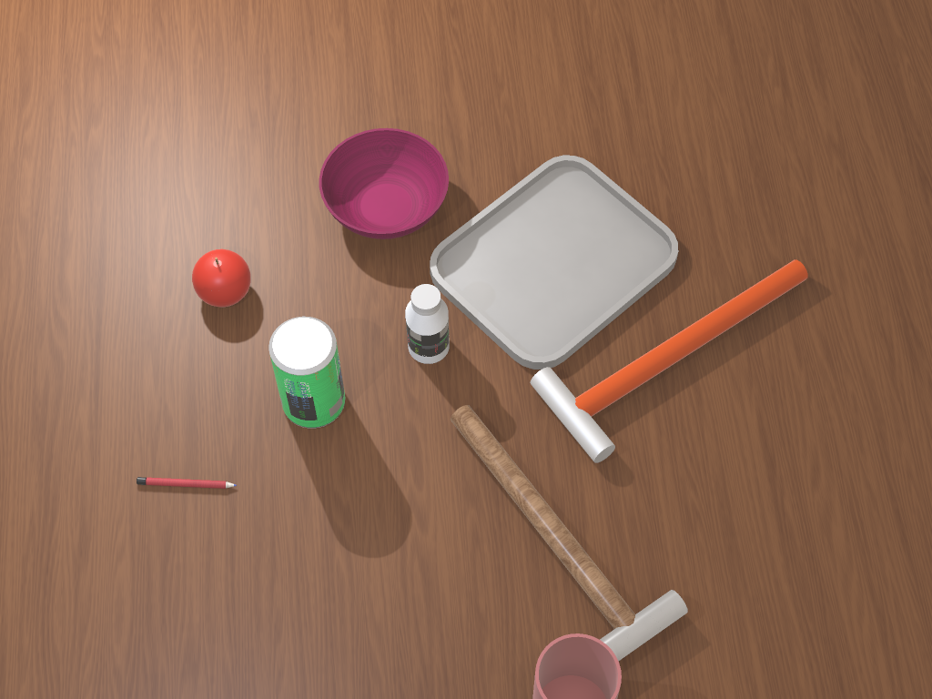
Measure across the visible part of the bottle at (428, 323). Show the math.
Physical size ≈ 4.3 cm
Edges: (406, 324), (448, 323)
Apparent size = √((448 − 406)² + (324 − 323)²) = 42 px
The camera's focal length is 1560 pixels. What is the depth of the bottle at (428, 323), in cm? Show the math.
Distance from the camera = focal length × physical size ÷ apparent size = 1560 × 4.3 ÷ 42 = 159.7 cm
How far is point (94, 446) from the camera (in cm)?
160.4
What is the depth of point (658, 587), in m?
1.523
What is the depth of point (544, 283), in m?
1.694
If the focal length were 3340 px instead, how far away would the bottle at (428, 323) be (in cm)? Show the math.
Distance from the camera = focal length × physical size ÷ apparent size = 3340 × 4.3 ÷ 42 = 342.0 cm
